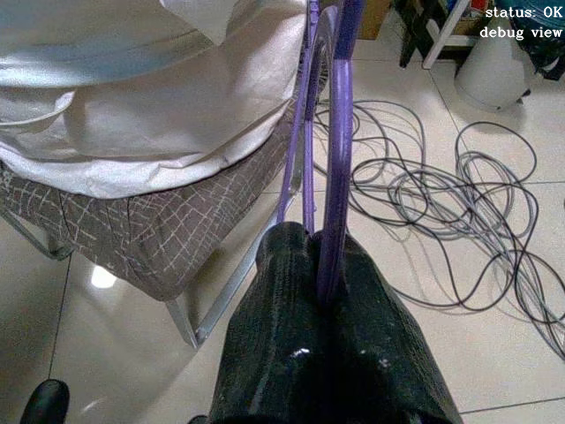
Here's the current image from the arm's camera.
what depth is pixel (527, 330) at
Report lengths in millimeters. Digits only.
824
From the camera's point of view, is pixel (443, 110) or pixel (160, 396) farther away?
pixel (443, 110)
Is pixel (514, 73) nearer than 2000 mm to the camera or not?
Yes
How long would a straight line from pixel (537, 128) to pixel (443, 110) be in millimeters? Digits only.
314
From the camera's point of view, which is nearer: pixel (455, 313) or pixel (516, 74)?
pixel (455, 313)
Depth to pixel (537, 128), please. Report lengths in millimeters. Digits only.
1159
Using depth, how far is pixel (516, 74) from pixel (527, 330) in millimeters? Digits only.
725
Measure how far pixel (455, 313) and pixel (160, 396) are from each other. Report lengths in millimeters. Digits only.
662
